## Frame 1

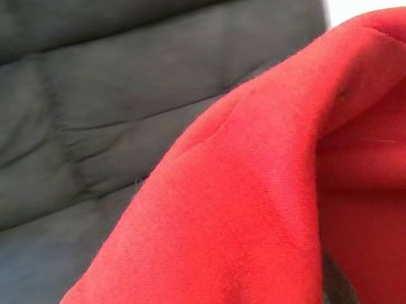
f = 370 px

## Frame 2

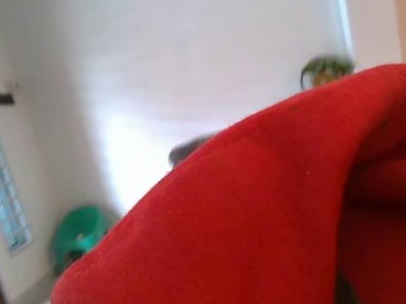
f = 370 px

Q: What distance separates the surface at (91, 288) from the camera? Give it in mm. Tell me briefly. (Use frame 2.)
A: Close to 62 millimetres.
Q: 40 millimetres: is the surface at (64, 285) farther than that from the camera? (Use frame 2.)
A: Yes.
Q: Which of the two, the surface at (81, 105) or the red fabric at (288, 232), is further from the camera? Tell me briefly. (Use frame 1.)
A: The surface at (81, 105).
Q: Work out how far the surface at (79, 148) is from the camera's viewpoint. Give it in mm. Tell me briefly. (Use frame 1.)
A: Somewhere near 846 millimetres.
